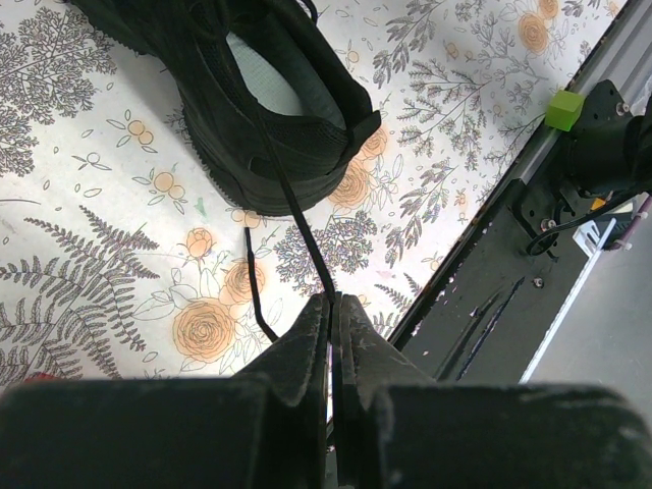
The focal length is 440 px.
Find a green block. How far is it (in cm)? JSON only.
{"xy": [567, 102], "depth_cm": 41.6}
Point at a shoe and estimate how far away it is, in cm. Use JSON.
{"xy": [210, 35], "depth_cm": 20.4}
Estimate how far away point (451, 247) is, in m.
0.375
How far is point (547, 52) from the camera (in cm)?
43.4
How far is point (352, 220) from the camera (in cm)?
33.5
